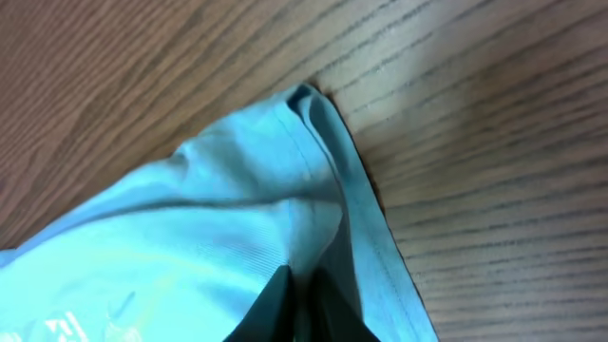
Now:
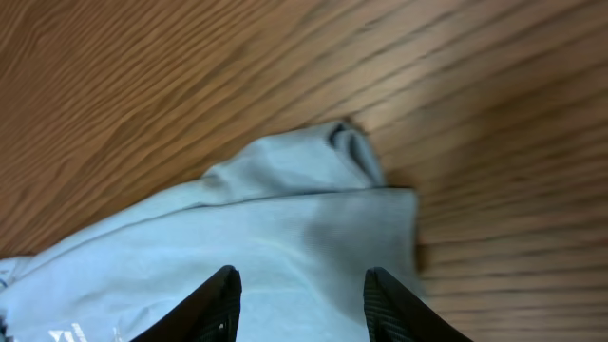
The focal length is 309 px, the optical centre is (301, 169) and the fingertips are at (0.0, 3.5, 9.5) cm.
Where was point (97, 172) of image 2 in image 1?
[69, 157]
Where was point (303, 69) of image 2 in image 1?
[261, 31]
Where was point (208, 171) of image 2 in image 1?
[177, 149]
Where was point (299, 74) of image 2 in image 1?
[258, 37]
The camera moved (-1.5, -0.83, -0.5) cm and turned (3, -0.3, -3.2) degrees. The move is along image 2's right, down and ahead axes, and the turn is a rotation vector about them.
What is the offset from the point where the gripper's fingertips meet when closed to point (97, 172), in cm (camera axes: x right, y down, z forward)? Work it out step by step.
Same point in image 1: (69, 157)
Lens distortion: small
Corrected for the turn = (69, 157) rotated by (-3, 0.3, 3.2) degrees = (72, 160)
Parallax in x = 72 − 97 = -25 px
Pixels from centre = 72 − 301 = -229 px
Depth = (focal length × move right − pixels from centre × move ahead) ÷ parallax = (309 × (-1.5) − (-229) × (-0.5)) ÷ (-25) = (-463.5 − 114.5) ÷ (-25) = -578 ÷ (-25) = 23.1 cm
Right of the camera ≈ -15.4 cm
Down from the camera ≈ 0.2 cm
From the fingertips = (right, down, depth) − fingertips = (-15.4, 0.2, 23.1) − (0.0, 3.5, 9.5) = (-15.4, -3.3, 13.6) cm
Would the fingertips close on that exact spot? no
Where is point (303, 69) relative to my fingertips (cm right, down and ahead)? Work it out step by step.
Same point in image 1: (261, 31)
Lens distortion: small
Corrected for the turn = (261, 31) rotated by (-3, 0.3, 3.2) degrees = (271, 48)
Parallax in x = 271 − 303 = -32 px
Pixels from centre = 271 − 301 = -30 px
Depth = (focal length × move right − pixels from centre × move ahead) ÷ parallax = (309 × (-1.5) − (-30) × (-0.5)) ÷ (-32) = (-463.5 − 15) ÷ (-32) = -478.5 ÷ (-32) = 15.0 cm
Right of the camera = (x − centre x) × depth ÷ focal length = (303 − 301) × 15.0 ÷ 309 = 0.1 cm
Down from the camera = (y − centre y) × depth ÷ focal length = (69 − 169) × 15.0 ÷ 309 = -4.9 cm
From the fingertips = (right, down, depth) − fingertips = (0.1, -4.9, 15.0) − (0.0, 3.5, 9.5) = (0.1, -8.4, 5.5) cm
Would the fingertips close on that exact spot? no
